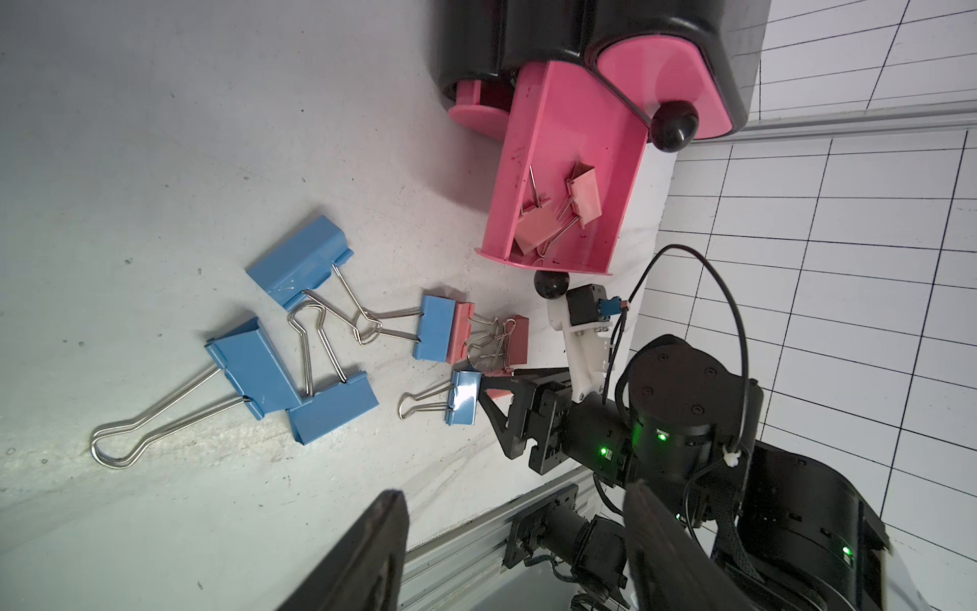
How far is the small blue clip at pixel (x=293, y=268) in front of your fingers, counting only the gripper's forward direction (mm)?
119 millimetres along the approach axis.
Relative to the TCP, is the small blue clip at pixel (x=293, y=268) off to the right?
no
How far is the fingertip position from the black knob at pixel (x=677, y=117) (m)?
Distance is 0.239 metres.
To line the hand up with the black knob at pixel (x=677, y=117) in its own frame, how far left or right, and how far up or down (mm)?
Shift 114 millimetres right and 90 millimetres up.
